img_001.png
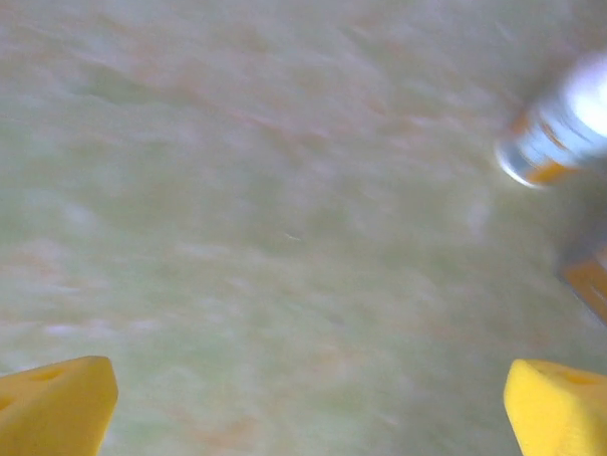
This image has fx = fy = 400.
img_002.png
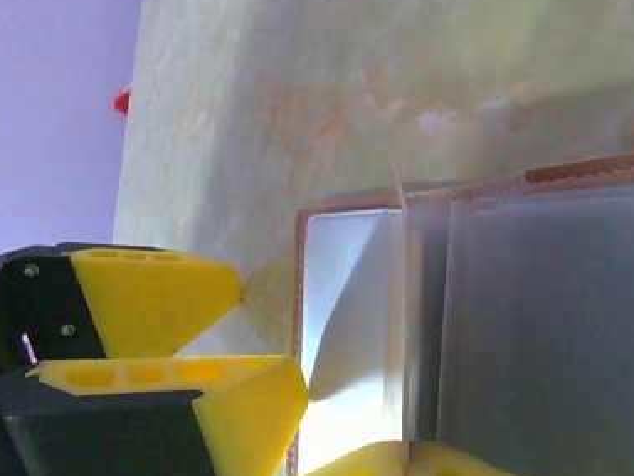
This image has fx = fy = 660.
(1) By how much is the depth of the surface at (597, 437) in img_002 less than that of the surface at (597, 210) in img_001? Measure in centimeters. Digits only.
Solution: 19.1
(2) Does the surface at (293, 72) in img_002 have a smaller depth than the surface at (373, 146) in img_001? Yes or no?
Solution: Yes
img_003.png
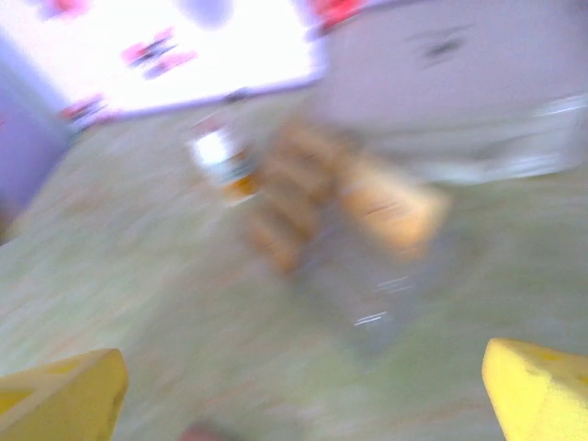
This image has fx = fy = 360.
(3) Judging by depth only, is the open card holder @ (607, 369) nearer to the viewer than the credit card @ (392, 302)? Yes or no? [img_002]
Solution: Yes
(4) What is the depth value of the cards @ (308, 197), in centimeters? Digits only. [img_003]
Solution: 33.3
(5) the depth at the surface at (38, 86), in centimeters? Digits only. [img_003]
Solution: 68.7
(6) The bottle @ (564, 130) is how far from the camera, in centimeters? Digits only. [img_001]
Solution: 23.0
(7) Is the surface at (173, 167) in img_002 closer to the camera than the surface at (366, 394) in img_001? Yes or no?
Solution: No
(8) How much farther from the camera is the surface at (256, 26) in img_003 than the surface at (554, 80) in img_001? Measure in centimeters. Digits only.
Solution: 20.7
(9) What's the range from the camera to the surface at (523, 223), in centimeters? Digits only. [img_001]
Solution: 27.6
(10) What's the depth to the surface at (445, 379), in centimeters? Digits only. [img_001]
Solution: 24.2
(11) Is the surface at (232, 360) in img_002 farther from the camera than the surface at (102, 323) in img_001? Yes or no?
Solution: No
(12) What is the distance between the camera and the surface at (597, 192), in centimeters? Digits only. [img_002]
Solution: 9.7
